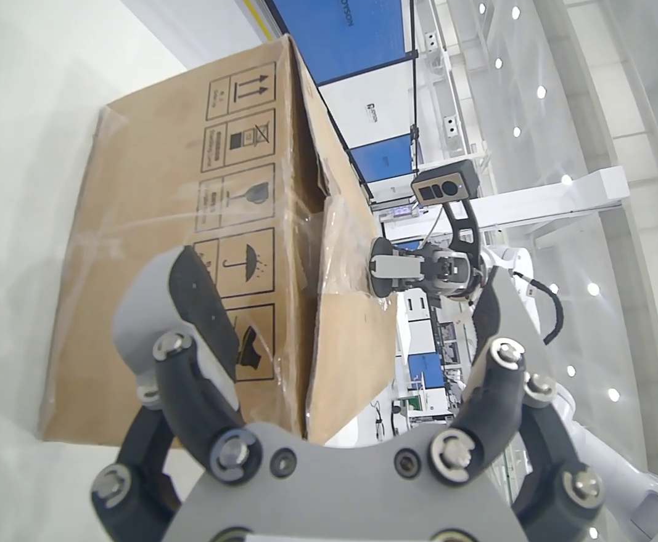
From the look of it, the box at x=148, y=228 is 6.9 inches from the camera.
Between the point at x=512, y=124 and the point at x=76, y=520, the more distant from the lens is the point at x=512, y=124.
The point at x=256, y=233 has a depth from the camera of 6.0 inches.
Depth-wise, of the point at x=502, y=170 and the point at x=44, y=170, the nearer is the point at x=44, y=170.
The point at x=624, y=287 lies at roughly 155.1 inches from the camera.
